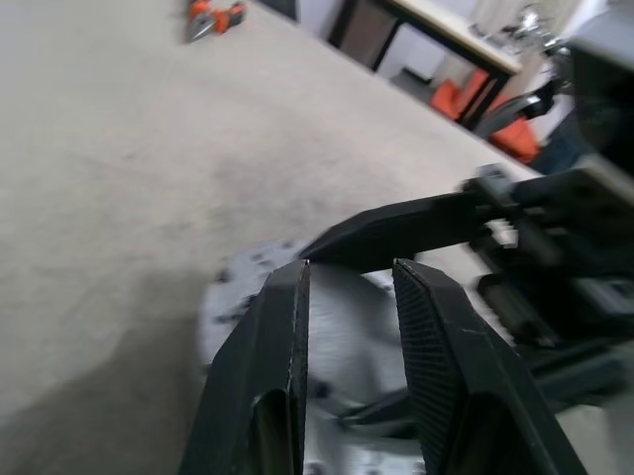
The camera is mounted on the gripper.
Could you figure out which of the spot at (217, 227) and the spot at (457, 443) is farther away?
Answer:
the spot at (217, 227)
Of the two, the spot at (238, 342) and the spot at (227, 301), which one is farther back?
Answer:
the spot at (227, 301)
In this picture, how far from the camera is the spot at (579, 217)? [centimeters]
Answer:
11.8 centimetres
